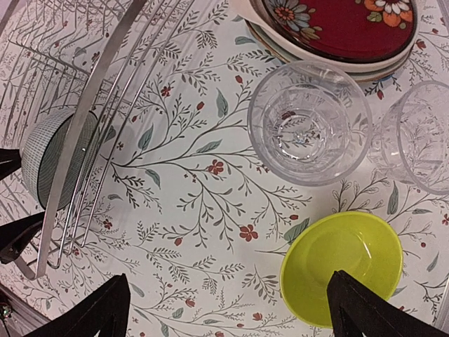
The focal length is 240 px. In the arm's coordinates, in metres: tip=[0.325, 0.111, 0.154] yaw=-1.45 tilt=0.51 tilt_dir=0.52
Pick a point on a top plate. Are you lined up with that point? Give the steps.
Top plate: at (344, 31)
Going straight down, the gripper lands at: (258, 221)
Error right in the picture ≈ 0.093 m
Error up in the picture ≈ 0.175 m
Picture right, in the arm's axes = (cos(yaw), sin(yaw)) = (cos(-1.45), sin(-1.45)) = (0.121, -0.993)
Picture up, in the arm's axes = (-sin(yaw), cos(yaw)) = (0.993, 0.121)
Move = error right * picture right + error up * picture up = 0.093 * (0.121, -0.993) + 0.175 * (0.993, 0.121) = (0.185, -0.071) m
Goal = tip + move = (0.325, 0.111) + (0.185, -0.071) = (0.510, 0.040) m
Length of the move = sqrt(0.185^2 + (-0.071)^2) = 0.198 m
Lined up (within 0.02 m)? 0.198 >= 0.02, so no
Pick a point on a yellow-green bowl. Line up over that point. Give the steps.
Yellow-green bowl: at (354, 242)
Going straight down, the gripper lands at: (258, 221)
Error right in the picture ≈ 0.099 m
Error up in the picture ≈ -0.024 m
Picture right, in the arm's axes = (cos(yaw), sin(yaw)) = (cos(-1.45), sin(-1.45)) = (0.121, -0.993)
Picture up, in the arm's axes = (-sin(yaw), cos(yaw)) = (0.993, 0.121)
Move = error right * picture right + error up * picture up = 0.099 * (0.121, -0.993) + (-0.024) * (0.993, 0.121) = (-0.012, -0.101) m
Goal = tip + move = (0.325, 0.111) + (-0.012, -0.101) = (0.313, 0.010) m
Length of the move = sqrt((-0.012)^2 + (-0.101)^2) = 0.102 m
Lined up to begin with (within 0.02 m)? 0.102 >= 0.02, so no
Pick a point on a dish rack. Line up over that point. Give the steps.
Dish rack: at (52, 70)
Going straight down, the gripper lands at: (258, 221)
Error right in the picture ≈ -0.330 m
Error up in the picture ≈ 0.230 m
Picture right, in the arm's axes = (cos(yaw), sin(yaw)) = (cos(-1.45), sin(-1.45)) = (0.121, -0.993)
Picture up, in the arm's axes = (-sin(yaw), cos(yaw)) = (0.993, 0.121)
Move = error right * picture right + error up * picture up = -0.330 * (0.121, -0.993) + 0.230 * (0.993, 0.121) = (0.188, 0.356) m
Goal = tip + move = (0.325, 0.111) + (0.188, 0.356) = (0.513, 0.467) m
Length of the move = sqrt(0.188^2 + 0.356^2) = 0.403 m
Lined up to begin with (within 0.02 m)? 0.403 >= 0.02, so no
